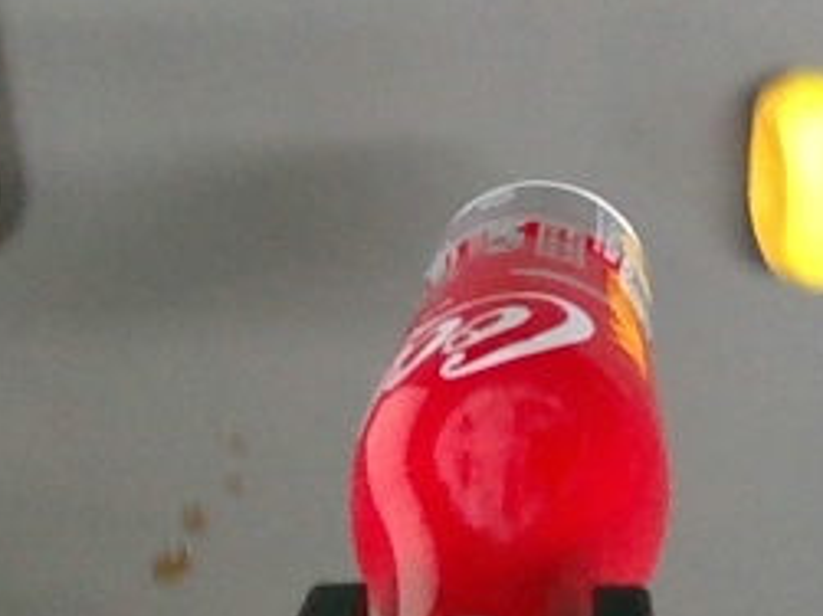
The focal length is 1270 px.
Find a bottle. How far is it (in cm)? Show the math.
Position in the image: (513, 466)
Endpoints: (363, 564), (651, 572)
Size in the image = √((651 - 363)² + (572 - 564)²) = 288 px
True size ≈ 3.9 cm
Depth = focal length · true size / size in the image = 1270 · 3.9 / 288 = 17.2 cm
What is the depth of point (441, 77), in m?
0.490
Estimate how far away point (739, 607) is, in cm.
57.5
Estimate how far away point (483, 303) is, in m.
0.206
